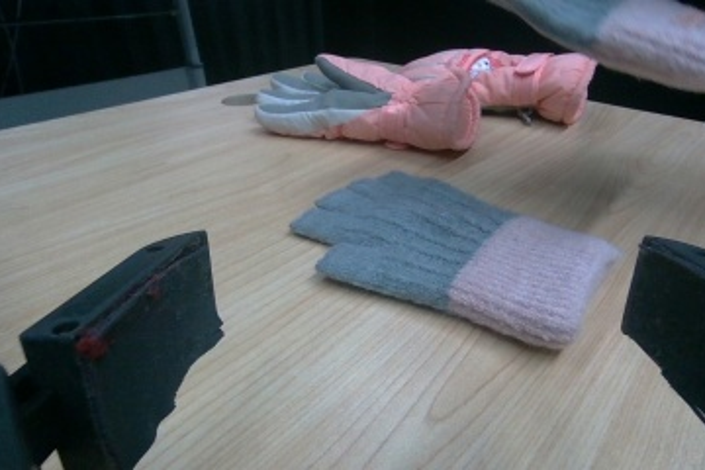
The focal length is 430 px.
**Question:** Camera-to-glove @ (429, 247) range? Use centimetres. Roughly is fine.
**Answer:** The camera is 21 cm from the glove @ (429, 247).

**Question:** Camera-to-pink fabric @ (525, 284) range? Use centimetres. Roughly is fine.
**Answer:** The camera is 18 cm from the pink fabric @ (525, 284).

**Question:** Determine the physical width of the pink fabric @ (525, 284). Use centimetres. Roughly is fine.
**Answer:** 5 cm

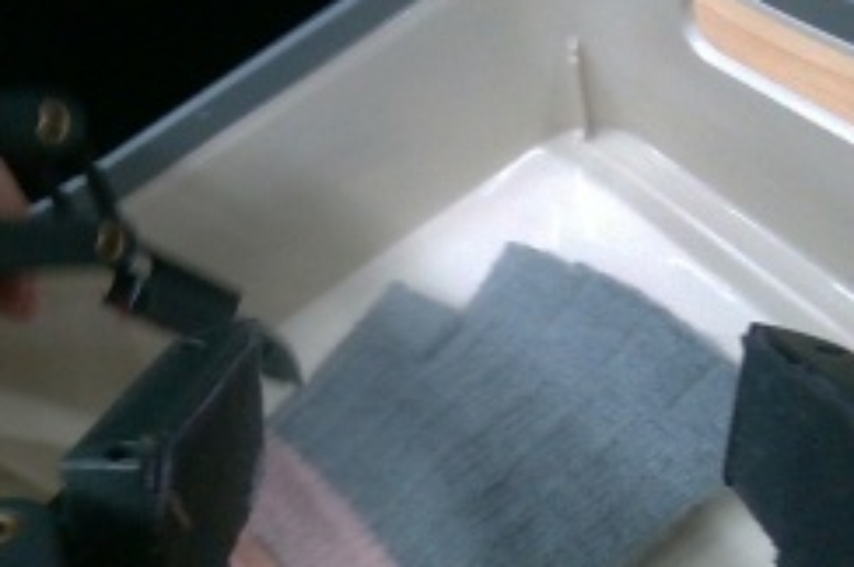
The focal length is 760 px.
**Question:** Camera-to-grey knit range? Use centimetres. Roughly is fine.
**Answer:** The camera is 20 cm from the grey knit.

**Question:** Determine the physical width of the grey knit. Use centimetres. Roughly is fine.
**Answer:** 10 cm

